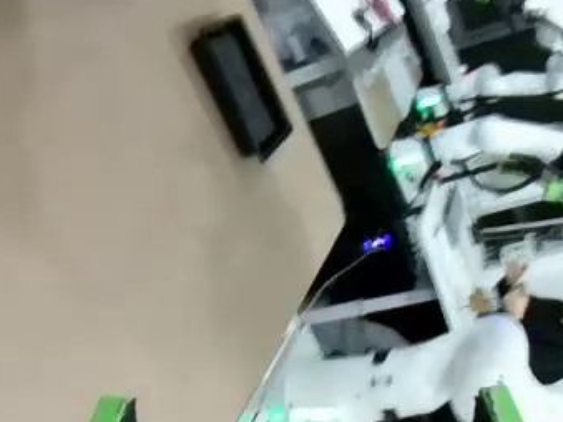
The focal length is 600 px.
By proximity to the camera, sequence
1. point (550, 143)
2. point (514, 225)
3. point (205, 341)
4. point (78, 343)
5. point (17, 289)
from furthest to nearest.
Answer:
point (514, 225)
point (550, 143)
point (205, 341)
point (78, 343)
point (17, 289)

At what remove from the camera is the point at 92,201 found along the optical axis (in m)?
0.519

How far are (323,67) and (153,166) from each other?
1383 millimetres

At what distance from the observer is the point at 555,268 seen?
4717mm

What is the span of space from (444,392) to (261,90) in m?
0.537

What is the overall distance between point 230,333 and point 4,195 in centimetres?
30.4

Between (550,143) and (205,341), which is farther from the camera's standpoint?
(550,143)

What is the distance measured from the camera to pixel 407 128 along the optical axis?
220.9cm

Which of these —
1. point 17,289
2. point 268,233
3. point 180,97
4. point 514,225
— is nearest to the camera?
point 17,289

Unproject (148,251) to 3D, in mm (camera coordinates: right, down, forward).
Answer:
(-127, 38, 567)

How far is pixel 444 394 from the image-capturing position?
891mm

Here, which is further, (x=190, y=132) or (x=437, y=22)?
(x=437, y=22)

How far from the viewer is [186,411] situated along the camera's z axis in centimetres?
54.6

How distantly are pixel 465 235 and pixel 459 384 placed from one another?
188.8cm

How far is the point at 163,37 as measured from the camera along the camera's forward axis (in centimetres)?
68.9

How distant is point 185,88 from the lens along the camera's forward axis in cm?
70.1

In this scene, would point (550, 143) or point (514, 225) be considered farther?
point (514, 225)

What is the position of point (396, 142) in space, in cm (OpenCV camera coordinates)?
(39.1, -23.8, 203.3)

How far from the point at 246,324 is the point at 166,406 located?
17.8 centimetres

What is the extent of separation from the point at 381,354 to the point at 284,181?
0.327m

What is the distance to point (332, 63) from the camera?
1.890 m

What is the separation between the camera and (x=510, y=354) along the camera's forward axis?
2.783ft

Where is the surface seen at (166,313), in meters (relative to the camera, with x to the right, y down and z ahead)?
(-0.110, 0.097, 0.564)
